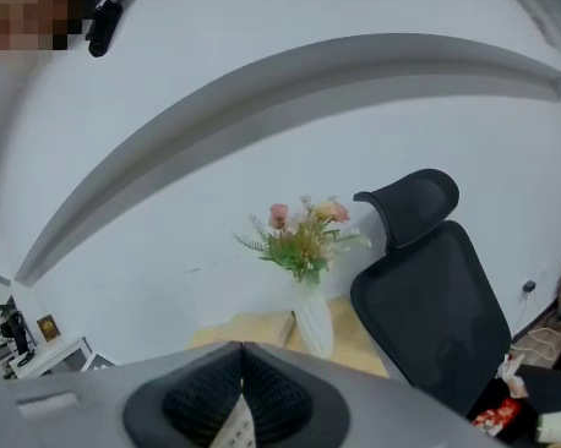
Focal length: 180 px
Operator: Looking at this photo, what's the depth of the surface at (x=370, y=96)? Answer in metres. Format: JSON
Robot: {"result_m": 0.606}
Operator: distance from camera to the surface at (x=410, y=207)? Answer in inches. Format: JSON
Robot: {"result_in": 17.1}
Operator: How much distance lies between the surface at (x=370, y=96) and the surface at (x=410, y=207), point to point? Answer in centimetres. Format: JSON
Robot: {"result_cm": 45.0}
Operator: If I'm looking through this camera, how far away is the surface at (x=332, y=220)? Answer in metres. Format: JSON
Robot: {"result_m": 0.349}
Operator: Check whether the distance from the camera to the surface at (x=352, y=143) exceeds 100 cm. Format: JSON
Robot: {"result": false}
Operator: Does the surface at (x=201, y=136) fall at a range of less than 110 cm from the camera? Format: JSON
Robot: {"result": true}
